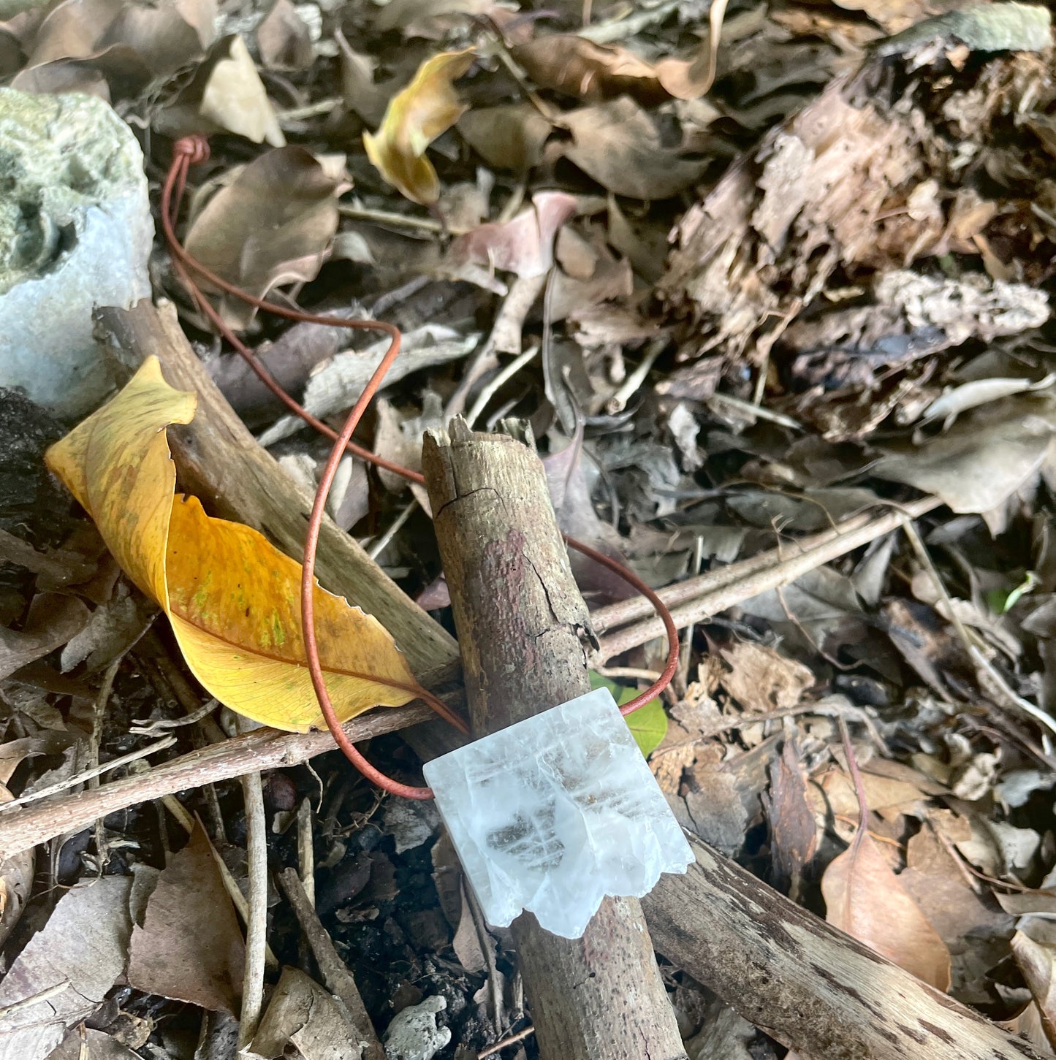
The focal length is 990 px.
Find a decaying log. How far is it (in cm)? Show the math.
Position in the image: (265, 486)
Endpoints: (103, 308), (443, 681)
Span in the image = √((443 - 103)² + (681 - 308)²) = 505 px
Physical span ≈ 10.3 cm
Depth = focal length × physical span / span in the image = 990 × 10.3 / 505 = 20.2 cm
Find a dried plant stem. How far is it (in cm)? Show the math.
Position in the image: (743, 580)
Endpoints: (604, 637), (937, 500)
Span in the image = √((937 - 604)² + (637 - 500)²) = 360 px
Physical span ≈ 8.1 cm
Depth = focal length × physical span / span in the image = 990 × 8.1 / 360 = 22.3 cm
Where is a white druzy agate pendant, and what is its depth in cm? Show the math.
Position in the image: (557, 815)
Endpoints: (430, 785), (688, 845)
Span in the image = √((688 - 430)² + (845 - 785)²) = 265 px
Physical span ≈ 4.2 cm
Depth = focal length × physical span / span in the image = 990 × 4.2 / 265 = 15.7 cm
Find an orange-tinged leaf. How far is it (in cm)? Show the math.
Position in the image: (218, 573)
Endpoints: (82, 424), (349, 717)
Span in the image = √((349 - 82)² + (717 - 424)²) = 396 px
Physical span ≈ 6.8 cm
Depth = focal length × physical span / span in the image = 990 × 6.8 / 396 = 17.0 cm
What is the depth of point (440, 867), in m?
0.190
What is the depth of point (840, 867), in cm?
20.5
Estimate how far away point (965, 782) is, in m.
0.227
